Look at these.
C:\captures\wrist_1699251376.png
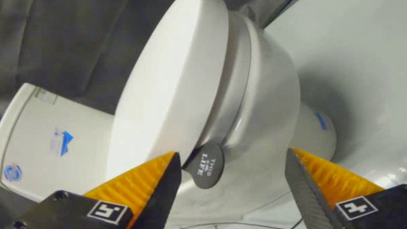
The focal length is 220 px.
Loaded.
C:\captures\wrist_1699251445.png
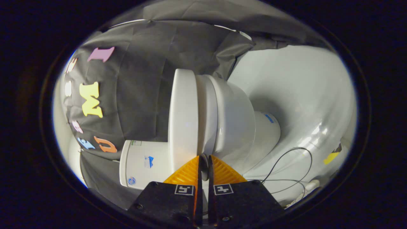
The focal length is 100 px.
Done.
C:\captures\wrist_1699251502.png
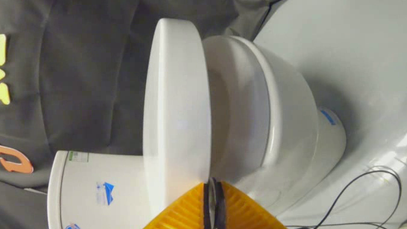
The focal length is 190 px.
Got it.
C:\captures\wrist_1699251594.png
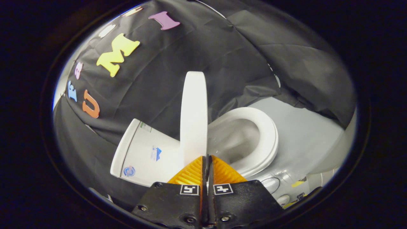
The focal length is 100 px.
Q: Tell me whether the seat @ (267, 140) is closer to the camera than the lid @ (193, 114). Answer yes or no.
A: No
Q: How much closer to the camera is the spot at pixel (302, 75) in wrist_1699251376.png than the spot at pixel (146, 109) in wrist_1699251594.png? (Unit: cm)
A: 21.2 centimetres
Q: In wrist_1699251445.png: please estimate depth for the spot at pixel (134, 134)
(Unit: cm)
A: 93.5 centimetres
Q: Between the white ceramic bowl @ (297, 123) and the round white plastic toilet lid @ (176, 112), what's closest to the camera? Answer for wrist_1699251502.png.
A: The round white plastic toilet lid
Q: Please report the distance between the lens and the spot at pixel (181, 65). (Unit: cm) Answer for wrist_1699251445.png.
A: 80.8 centimetres
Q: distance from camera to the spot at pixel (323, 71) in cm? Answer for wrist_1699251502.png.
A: 52.5 centimetres
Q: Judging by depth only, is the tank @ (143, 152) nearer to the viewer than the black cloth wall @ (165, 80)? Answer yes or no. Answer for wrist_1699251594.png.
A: Yes
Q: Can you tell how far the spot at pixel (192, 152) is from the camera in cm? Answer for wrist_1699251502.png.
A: 13.2 centimetres
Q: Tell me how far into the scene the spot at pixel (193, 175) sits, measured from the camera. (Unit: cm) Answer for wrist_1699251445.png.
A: 8.8 centimetres
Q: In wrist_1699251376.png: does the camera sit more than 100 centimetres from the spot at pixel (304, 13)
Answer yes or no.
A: No
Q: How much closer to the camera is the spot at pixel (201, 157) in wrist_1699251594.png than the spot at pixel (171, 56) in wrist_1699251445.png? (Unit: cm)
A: 58.7 centimetres
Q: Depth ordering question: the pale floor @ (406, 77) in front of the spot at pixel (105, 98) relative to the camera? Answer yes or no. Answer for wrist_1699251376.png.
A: Yes
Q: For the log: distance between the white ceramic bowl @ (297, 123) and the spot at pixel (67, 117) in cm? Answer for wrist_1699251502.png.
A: 107.6 centimetres
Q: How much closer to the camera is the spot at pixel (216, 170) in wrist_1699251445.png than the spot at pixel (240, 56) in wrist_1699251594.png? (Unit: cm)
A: 62.2 centimetres
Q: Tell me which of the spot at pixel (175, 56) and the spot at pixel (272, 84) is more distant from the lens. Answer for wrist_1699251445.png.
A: The spot at pixel (175, 56)
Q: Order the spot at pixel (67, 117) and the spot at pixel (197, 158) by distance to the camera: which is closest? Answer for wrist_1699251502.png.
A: The spot at pixel (197, 158)
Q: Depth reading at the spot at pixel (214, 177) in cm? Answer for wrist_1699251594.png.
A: 8.8 centimetres
